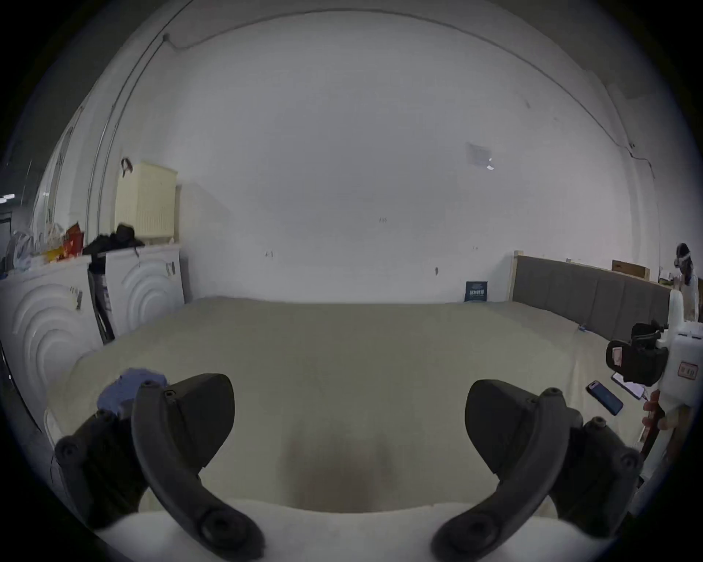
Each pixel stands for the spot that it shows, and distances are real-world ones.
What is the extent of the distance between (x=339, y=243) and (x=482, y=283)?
0.956 meters

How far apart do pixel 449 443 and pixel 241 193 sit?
1418 mm

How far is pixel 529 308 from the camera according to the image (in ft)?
2.954

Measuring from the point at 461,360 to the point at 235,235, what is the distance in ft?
4.228

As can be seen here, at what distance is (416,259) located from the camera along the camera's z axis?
1.161m

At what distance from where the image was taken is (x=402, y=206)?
1.107 metres

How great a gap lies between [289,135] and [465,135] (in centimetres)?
113.6

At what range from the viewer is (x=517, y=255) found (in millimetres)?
1087

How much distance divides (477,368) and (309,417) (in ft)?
1.467

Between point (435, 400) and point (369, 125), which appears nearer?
point (435, 400)

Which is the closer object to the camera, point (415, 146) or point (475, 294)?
point (415, 146)

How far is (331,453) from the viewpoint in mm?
256

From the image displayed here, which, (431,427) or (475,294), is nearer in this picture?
(431,427)

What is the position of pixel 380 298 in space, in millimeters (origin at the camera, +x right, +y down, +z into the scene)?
(166, 96, 1193)

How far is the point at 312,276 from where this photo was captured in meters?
1.164

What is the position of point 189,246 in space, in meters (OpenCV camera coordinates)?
(-1.101, -0.237, 1.110)

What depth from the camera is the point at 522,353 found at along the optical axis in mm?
500

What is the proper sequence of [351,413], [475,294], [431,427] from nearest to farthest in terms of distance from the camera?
[431,427] → [351,413] → [475,294]

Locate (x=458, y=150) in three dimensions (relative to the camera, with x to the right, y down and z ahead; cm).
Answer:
(67.9, -84.1, 104.2)

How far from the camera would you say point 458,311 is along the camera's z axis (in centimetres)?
94.8

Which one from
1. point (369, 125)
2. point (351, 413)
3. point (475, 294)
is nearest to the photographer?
point (351, 413)

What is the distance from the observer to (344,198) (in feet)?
3.587

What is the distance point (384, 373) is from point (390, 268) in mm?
758
